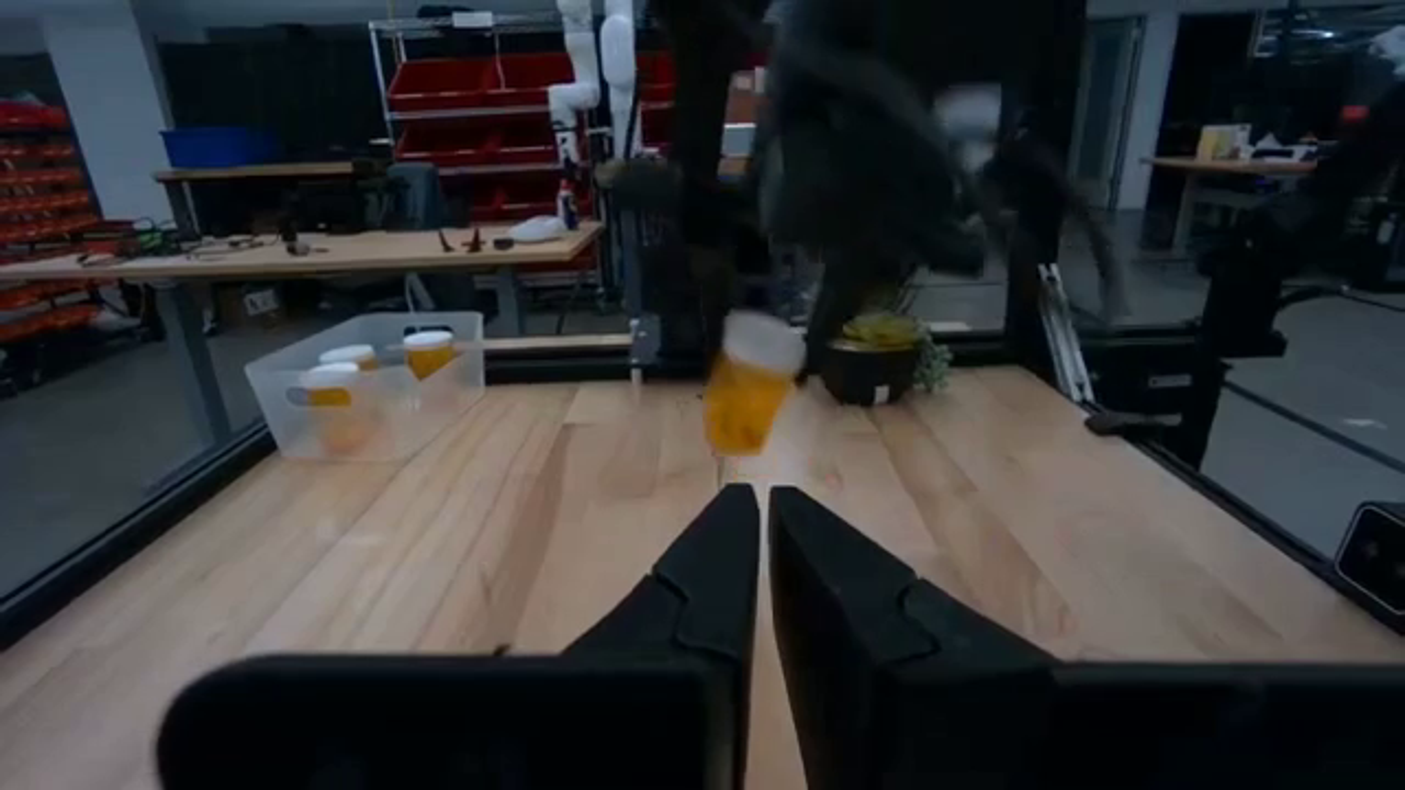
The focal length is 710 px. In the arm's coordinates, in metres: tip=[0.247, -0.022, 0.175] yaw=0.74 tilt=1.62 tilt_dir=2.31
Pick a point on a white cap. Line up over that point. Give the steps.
White cap: at (762, 343)
Spot straight below the gripper: below the image
Error right in the image ≈ 0.017 m
Error up in the image ≈ 0.249 m
Image right, in the arm's axes = (cos(yaw), sin(yaw)) = (cos(0.74), sin(0.74)) = (0.738, 0.674)
Image up, in the arm's axes = (-sin(yaw), cos(yaw)) = (-0.674, 0.738)
Move = error right * image right + error up * image up = 0.017 * (0.738, 0.674) + 0.249 * (-0.674, 0.738) = (-0.155, 0.195) m
Goal = tip + move = (0.247, -0.022) + (-0.155, 0.195) = (0.092, 0.173) m
Distance to move = sqrt((-0.155)^2 + 0.195^2) = 0.249 m
Lined up to begin with (within 0.02 m)? 0.249 >= 0.02, so no
